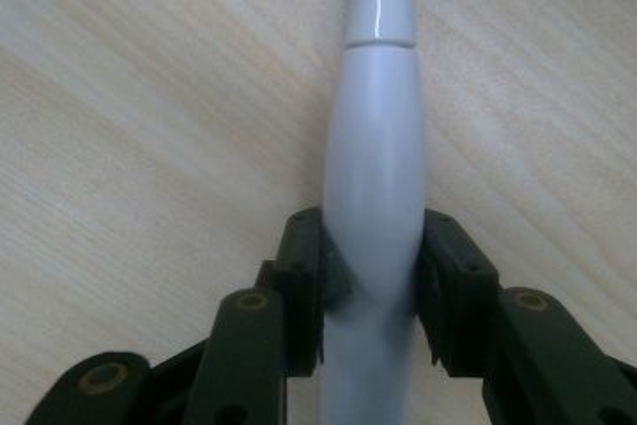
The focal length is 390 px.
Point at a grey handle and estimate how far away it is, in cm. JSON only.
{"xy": [372, 177], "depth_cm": 8.0}
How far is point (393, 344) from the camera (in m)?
0.087
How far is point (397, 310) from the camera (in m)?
0.086
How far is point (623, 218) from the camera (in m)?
0.112
